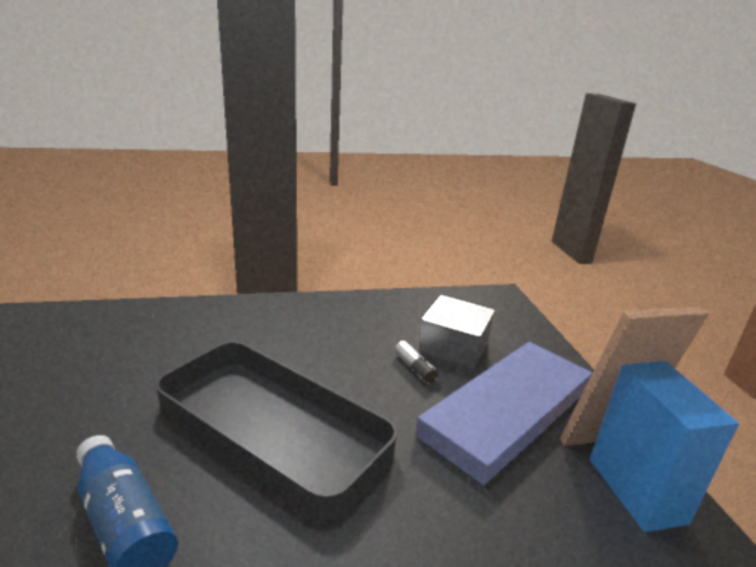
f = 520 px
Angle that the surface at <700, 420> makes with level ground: 1 degree
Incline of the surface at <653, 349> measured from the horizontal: 80 degrees
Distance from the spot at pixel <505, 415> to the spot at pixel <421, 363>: 5.0 inches
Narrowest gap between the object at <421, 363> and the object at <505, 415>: 1.8 inches
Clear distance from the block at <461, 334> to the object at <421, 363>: 0.6 inches
